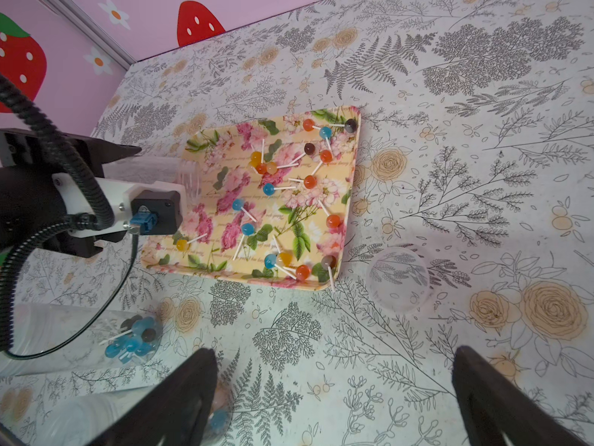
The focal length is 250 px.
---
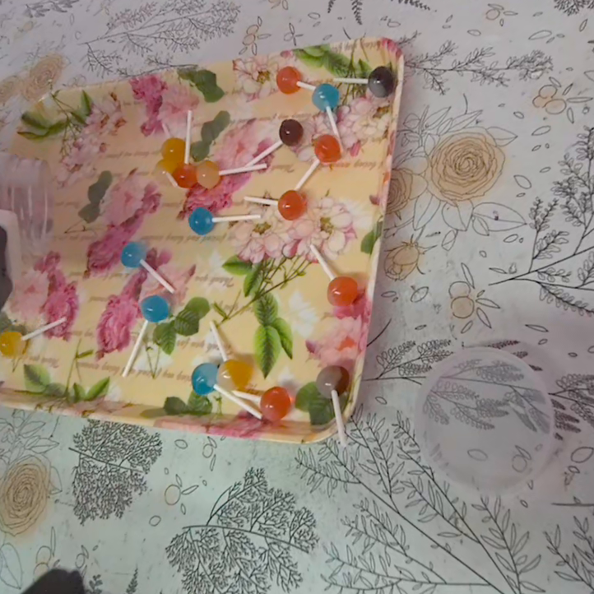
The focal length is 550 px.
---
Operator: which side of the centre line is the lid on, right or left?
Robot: right
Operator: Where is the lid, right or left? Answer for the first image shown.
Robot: right
